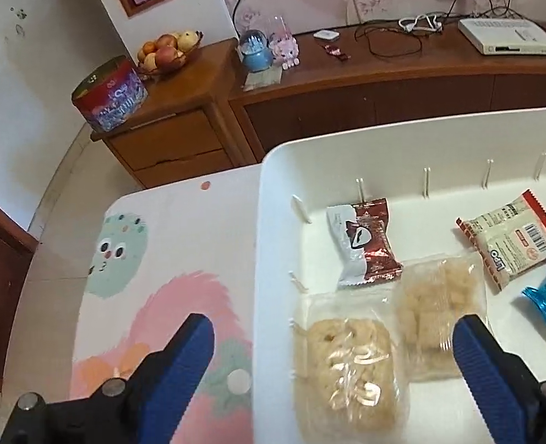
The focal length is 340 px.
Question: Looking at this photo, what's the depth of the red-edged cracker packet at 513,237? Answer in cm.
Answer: roughly 22.2 cm

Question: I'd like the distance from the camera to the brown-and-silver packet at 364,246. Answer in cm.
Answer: roughly 25.8 cm

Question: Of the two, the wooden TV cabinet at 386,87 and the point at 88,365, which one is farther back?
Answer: the wooden TV cabinet at 386,87

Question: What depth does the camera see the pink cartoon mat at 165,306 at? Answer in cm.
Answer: roughly 31.7 cm

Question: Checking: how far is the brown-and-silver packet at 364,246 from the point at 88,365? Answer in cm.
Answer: roughly 31.3 cm

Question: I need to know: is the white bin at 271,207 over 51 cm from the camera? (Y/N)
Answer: N

